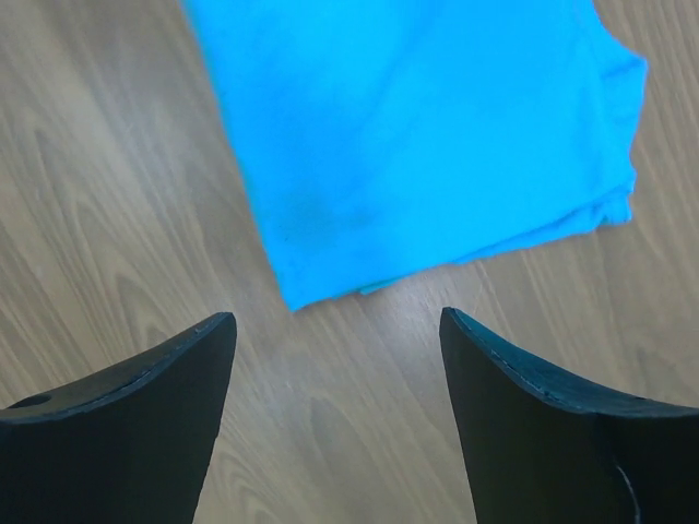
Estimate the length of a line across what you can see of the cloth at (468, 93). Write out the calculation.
Actual size ≈ 22.5 cm
Opposite edges: (237, 156), (628, 51)
Size in the image = √((628 − 237)² + (156 − 51)²) = 405 px
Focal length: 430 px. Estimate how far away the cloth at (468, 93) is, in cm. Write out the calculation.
Depth = focal length × actual size / size in the image = 430 × 22.5 / 405 = 23.9 cm
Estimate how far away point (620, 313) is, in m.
0.271
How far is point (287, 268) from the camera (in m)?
0.239
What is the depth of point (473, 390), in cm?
11.1
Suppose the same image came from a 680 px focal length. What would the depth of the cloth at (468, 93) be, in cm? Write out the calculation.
Depth = focal length × actual size / size in the image = 680 × 22.5 / 405 = 37.8 cm
